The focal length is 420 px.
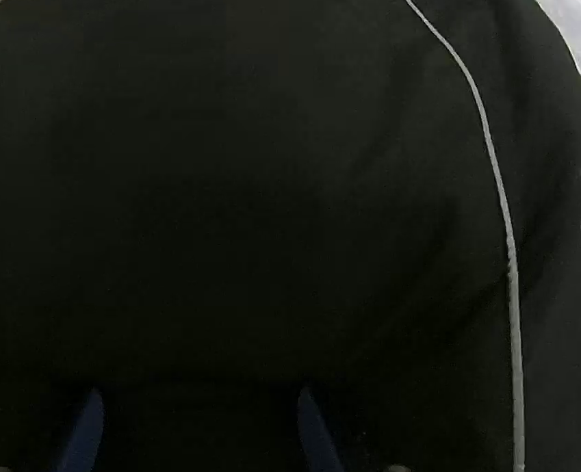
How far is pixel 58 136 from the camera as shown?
133 millimetres

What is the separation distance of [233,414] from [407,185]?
0.096m

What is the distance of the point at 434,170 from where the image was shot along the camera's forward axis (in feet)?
0.490

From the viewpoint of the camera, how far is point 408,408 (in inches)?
4.69

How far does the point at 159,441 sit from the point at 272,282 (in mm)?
58

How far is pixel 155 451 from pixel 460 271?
114mm

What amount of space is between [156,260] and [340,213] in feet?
0.200

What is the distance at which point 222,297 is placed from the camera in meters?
0.123

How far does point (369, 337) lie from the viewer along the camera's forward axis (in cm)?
12.6

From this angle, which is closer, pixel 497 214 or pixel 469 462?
pixel 469 462

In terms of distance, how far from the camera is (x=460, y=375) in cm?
12.4

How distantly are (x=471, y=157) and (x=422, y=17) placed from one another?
79 millimetres

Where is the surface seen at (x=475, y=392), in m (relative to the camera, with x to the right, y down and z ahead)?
(0.064, 0.048, 0.123)

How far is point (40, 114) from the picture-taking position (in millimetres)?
135

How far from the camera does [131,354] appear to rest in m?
0.113

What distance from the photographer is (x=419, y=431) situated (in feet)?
0.383

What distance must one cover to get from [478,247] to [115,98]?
141 millimetres

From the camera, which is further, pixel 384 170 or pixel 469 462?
pixel 384 170

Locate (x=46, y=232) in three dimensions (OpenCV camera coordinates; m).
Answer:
(-0.079, -0.003, 0.121)

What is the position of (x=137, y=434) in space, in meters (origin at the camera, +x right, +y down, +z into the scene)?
(-0.042, 0.056, 0.104)
